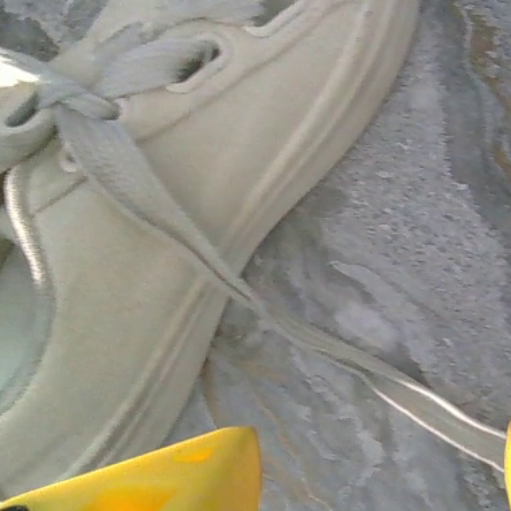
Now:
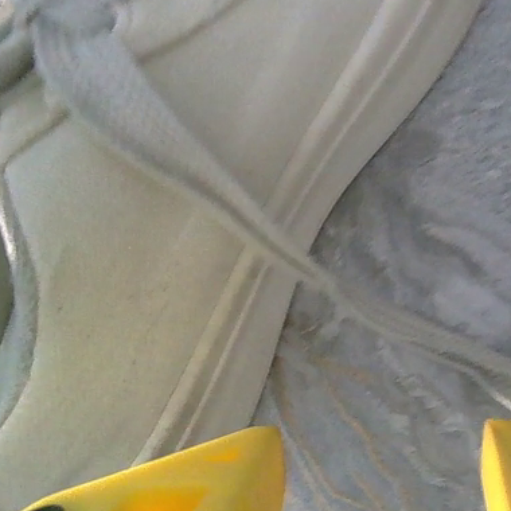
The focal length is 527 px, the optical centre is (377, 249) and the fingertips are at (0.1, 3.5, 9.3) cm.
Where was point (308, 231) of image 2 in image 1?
[241, 261]
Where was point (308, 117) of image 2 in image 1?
[251, 183]
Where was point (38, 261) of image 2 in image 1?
[58, 285]
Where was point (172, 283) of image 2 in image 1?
[145, 301]
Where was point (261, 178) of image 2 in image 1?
[216, 226]
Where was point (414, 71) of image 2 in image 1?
[331, 147]
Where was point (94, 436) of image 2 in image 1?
[75, 415]
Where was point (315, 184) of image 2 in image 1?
[251, 228]
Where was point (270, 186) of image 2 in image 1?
[222, 232]
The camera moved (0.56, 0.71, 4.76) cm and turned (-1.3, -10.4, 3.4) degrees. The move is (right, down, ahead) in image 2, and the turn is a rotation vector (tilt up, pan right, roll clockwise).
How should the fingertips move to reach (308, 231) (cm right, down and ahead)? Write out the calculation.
In image 1: (241, 261)
Lens distortion: small
Without the rotation = (241, 261) rotated by (1.3, 10.4, -3.4) degrees = (340, 254)
Parallax in x = 340 - 308 = 32 px
Pixels from centre = 340 - 377 = -37 px
Depth = (focal length * move right - pixels from centre * move ahead) / parallax = (527 * 0.56 - (-37) * 4.76) / 32 = (295.12 - (-176.12)) / 32 = 471.24 / 32 = 14.7 cm
Right of the camera = (x - centre x) * depth / focal length = (308 - 377) * 14.7 / 527 = -1.9 cm
Down from the camera = (y - centre y) * depth / focal length = (231 - 249) * 14.7 / 527 = -0.5 cm
From the fingertips = (right, down, depth) - fingertips = (-1.9, -0.5, 14.7) - (0.1, 3.5, 9.3) = (-2.0, -4.0, 5.4) cm
Between the fingers? no
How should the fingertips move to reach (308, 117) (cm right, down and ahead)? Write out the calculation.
In image 1: (251, 183)
Lens distortion: small
Without the rotation = (251, 183) rotated by (1.3, 10.4, -3.4) degrees = (345, 177)
Parallax in y = 177 - 117 = 60 px
Pixels from centre = 177 - 249 = -72 px
Depth = (focal length * move down - pixels from centre * move ahead) / parallax = (527 * 0.71 - (-72) * 4.76) / 60 = (374.17 - (-342.72)) / 60 = 716.89 / 60 = 11.9 cm
Right of the camera = (x - centre x) * depth / focal length = (308 - 377) * 11.9 / 527 = -1.6 cm
Down from the camera = (y - centre y) * depth / focal length = (117 - 249) * 11.9 / 527 = -3.0 cm
From the fingertips = (right, down, depth) - fingertips = (-1.6, -3.0, 11.9) - (0.1, 3.5, 9.3) = (-1.7, -6.5, 2.6) cm
Between the fingers? no
